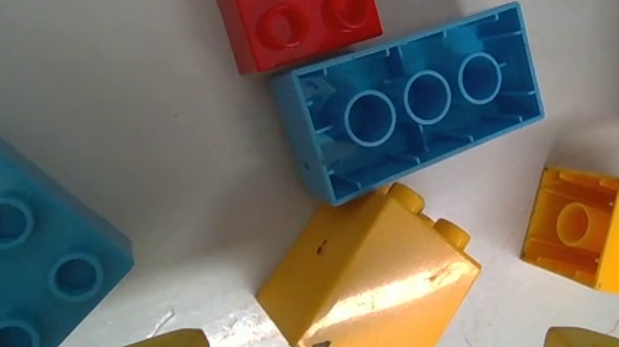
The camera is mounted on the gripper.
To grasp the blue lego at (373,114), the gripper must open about 3.0 cm.
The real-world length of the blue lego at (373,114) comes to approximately 6.5 cm.
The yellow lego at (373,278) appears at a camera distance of 12.4 cm.
